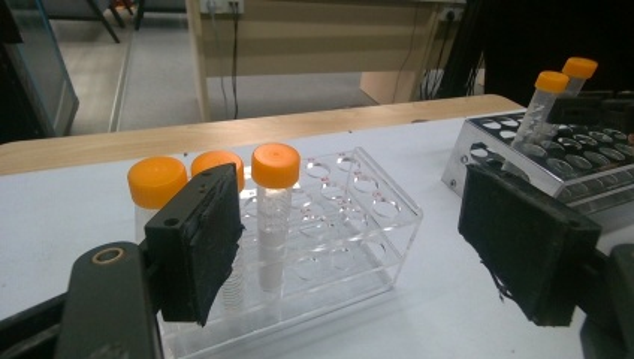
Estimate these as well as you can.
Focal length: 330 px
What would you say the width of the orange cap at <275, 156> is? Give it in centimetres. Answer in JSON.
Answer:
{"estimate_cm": 1.9}
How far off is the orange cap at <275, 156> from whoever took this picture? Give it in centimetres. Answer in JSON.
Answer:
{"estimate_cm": 13.9}
